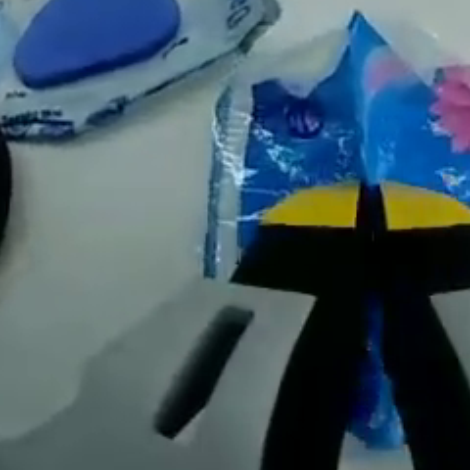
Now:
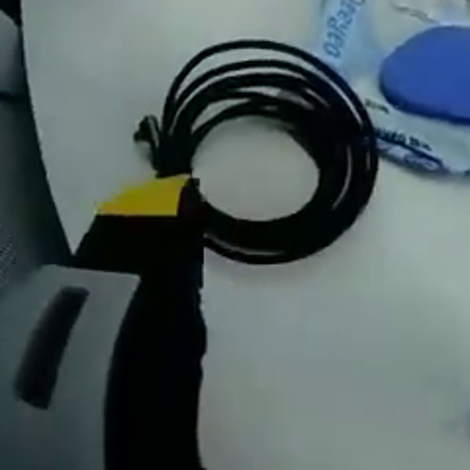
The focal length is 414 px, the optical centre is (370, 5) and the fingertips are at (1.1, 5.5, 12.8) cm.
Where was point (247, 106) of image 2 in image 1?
out of view
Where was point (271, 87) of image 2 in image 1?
out of view
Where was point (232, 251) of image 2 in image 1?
out of view
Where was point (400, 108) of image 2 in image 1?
[35, 87]
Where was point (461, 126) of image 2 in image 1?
[90, 77]
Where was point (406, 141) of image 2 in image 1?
[39, 117]
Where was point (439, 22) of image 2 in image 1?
out of view
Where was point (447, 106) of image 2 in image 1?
[72, 65]
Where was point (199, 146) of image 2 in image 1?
out of view
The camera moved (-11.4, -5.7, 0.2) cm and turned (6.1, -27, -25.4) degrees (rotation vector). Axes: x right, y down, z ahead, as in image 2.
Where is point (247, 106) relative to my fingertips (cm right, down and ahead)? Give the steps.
Match in image 1: out of view, so can't triangulate
Estimated depth ≈ 22.2 cm
Right of the camera ≈ -7.0 cm
Down from the camera ≈ 5.7 cm
From the fingertips = (right, down, depth) - fingertips = (-7.0, 5.7, 22.2) - (1.1, 5.5, 12.8) = (-8.1, 0.2, 9.4) cm
Would the fingertips close on that exact spot? no
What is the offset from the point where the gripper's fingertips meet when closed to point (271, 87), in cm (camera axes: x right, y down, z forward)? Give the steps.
Match in image 1: out of view, so can't triangulate
Estimated depth ≈ 22.3 cm
Right of the camera ≈ -5.6 cm
Down from the camera ≈ 4.6 cm
From the fingertips = (right, down, depth) - fingertips = (-5.6, 4.6, 22.3) - (1.1, 5.5, 12.8) = (-6.7, -0.9, 9.5) cm
Would the fingertips close on that exact spot? no
